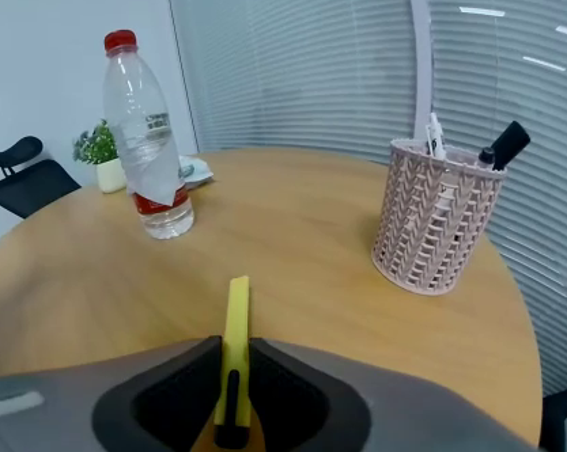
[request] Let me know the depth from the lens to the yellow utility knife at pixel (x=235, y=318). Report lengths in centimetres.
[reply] It's roughly 11.9 centimetres from the lens.
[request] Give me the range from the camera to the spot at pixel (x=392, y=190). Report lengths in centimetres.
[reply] I'd say 14.5 centimetres.
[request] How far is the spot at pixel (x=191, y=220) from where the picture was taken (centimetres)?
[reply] The depth is 22.9 centimetres.
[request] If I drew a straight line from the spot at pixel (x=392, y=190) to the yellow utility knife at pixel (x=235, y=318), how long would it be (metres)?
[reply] Around 0.139 metres, point to point.
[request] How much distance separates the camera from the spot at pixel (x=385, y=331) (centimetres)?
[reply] I'd estimate 12.1 centimetres.
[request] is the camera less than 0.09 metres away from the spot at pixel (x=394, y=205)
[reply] nope
